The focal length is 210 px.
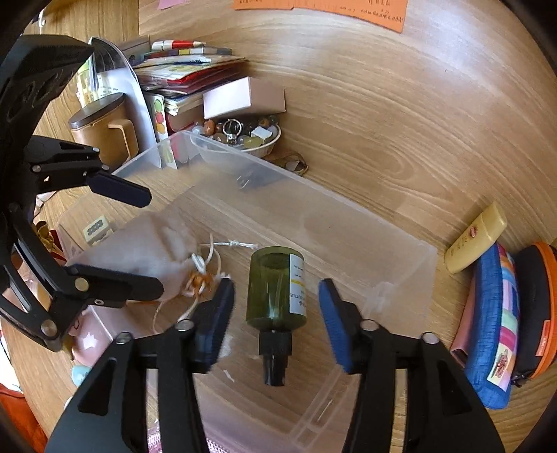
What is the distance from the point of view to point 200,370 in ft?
0.20

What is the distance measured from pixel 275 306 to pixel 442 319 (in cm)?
19.2

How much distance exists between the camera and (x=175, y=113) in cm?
20.0

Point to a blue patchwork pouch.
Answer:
(494,324)

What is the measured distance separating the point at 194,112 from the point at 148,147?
0.09 m

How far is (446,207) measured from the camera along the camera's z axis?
8.02 inches

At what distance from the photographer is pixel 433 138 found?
0.553 ft

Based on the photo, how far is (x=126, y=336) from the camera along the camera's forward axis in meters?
0.06

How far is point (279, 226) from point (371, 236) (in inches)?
3.63

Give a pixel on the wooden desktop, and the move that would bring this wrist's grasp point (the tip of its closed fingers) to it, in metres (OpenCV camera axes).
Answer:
[400,115], offset (0.131, -0.159, 0.047)

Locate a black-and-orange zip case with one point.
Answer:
(537,307)

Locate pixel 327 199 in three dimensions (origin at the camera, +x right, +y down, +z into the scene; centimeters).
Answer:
(3.7, -2.2, 15.1)

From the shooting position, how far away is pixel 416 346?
6.6 cm

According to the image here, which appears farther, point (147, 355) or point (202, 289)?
point (202, 289)

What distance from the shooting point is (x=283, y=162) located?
26.1 cm

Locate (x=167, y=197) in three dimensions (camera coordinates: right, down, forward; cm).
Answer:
(-13.1, -4.1, 23.6)

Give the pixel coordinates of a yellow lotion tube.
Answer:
(475,239)

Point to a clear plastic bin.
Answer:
(348,223)

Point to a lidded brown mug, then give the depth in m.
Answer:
(104, 127), 0.179 m

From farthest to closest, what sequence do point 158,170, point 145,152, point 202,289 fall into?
point 158,170
point 145,152
point 202,289

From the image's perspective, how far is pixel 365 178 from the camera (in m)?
0.25

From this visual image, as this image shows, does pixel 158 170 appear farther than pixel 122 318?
Yes

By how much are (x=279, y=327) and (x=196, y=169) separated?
0.20m
